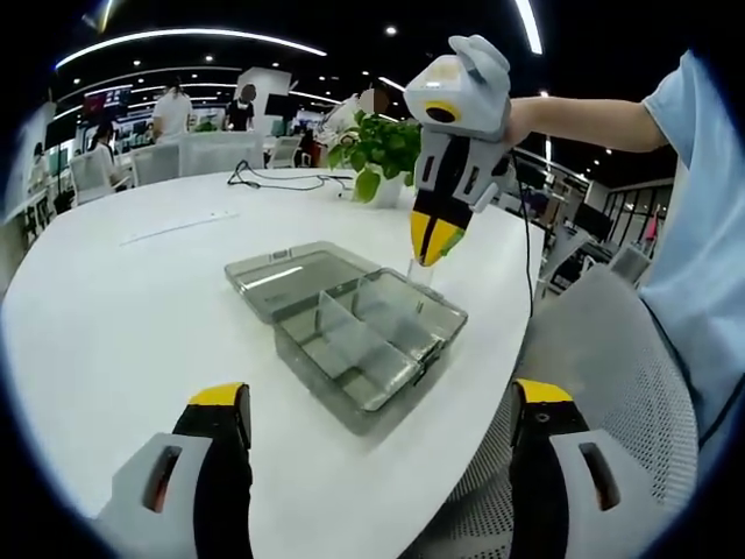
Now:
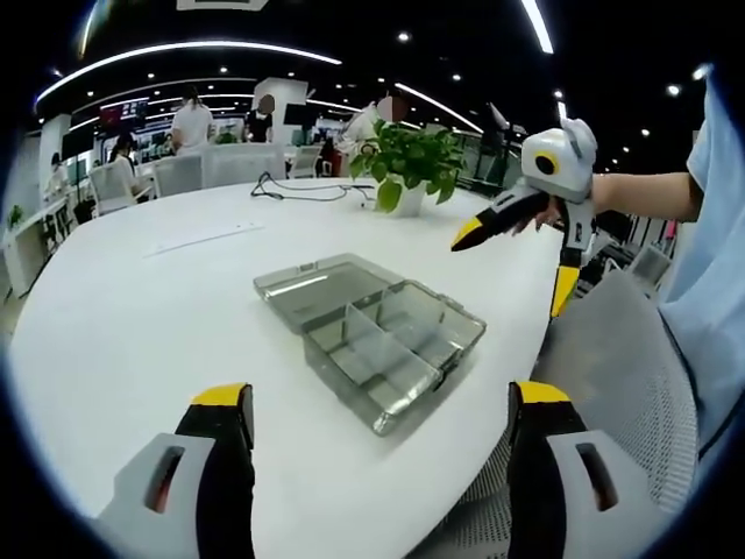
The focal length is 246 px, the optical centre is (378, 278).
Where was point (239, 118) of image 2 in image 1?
[220, 108]
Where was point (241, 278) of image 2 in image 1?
[214, 267]
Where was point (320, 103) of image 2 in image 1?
[302, 94]
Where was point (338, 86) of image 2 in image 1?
[321, 78]
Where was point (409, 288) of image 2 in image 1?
[386, 277]
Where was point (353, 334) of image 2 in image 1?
[327, 324]
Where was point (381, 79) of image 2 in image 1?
[365, 72]
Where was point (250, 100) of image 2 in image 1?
[233, 90]
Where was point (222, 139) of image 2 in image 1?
[202, 128]
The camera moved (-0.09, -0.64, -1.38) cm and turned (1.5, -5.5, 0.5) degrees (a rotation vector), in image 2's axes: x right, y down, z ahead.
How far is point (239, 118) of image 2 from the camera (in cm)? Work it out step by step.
In image 1: (220, 108)
Lens distortion: too large to triangulate
Depth ~ 388.1 cm
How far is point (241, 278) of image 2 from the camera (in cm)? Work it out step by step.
In image 1: (214, 267)
Lens distortion: too large to triangulate
Depth ~ 32.4 cm
